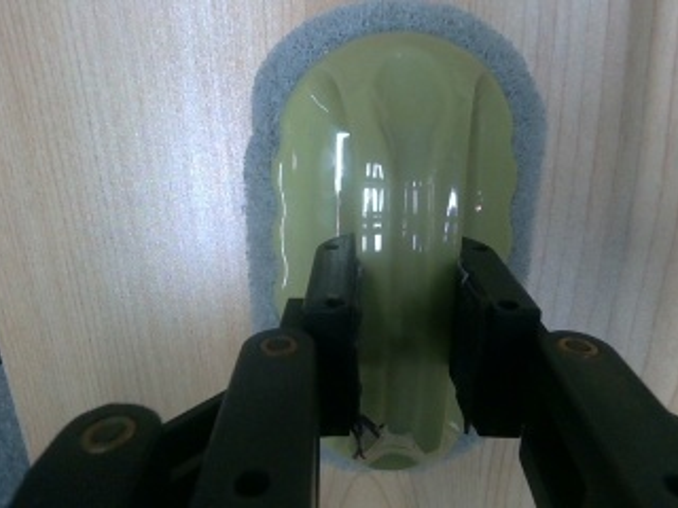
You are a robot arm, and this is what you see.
Estimate the distance from the camera to the scrubber at pixel [395, 149]. ~3.5 in
Which is the closer of the two, the surface at [310, 185] or the surface at [185, 354]? the surface at [310, 185]
Give me the direct distance from the scrubber at pixel [395, 149] to the surface at [263, 109]. ~2.6 in
Say the depth of the surface at [676, 236]. ~5.8 in
I'd like to know the distance between the surface at [558, 318] and the surface at [310, 185]. ~4.2 in
What depth would a depth sensor at the camera report for the surface at [263, 109]? ~5.5 in
